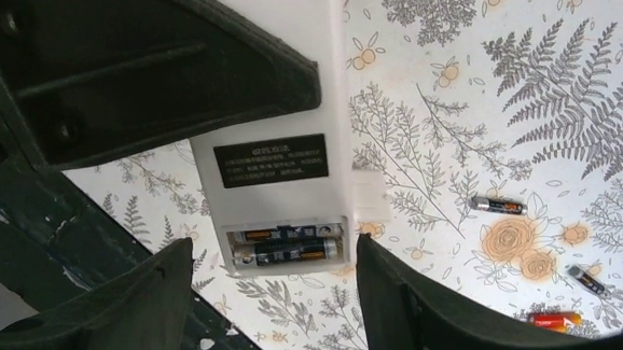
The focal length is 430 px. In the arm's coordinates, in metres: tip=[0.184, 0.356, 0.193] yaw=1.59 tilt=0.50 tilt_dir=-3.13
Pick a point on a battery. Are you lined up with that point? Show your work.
Battery: pixel (264, 253)
Where the gripper would land: (274, 231)
Offset right in the image: about -0.004 m
Offset up in the image: about -0.012 m
Image right, in the arm's axes = (cos(yaw), sin(yaw)) = (cos(1.59), sin(1.59)) = (-0.019, 1.000)
Image up, in the arm's axes = (-sin(yaw), cos(yaw)) = (-1.000, -0.019)
Move = offset right * image right + offset up * image up = -0.004 * (-0.019, 1.000) + (-0.012) * (-1.000, -0.019) = (0.012, -0.004) m
Target = tip + move = (0.184, 0.356) + (0.012, -0.004) = (0.196, 0.352) m
Length of the move = sqrt(0.012^2 + (-0.004)^2) = 0.013 m
Lined up (within 0.02 m)? 0.013 < 0.02, so yes
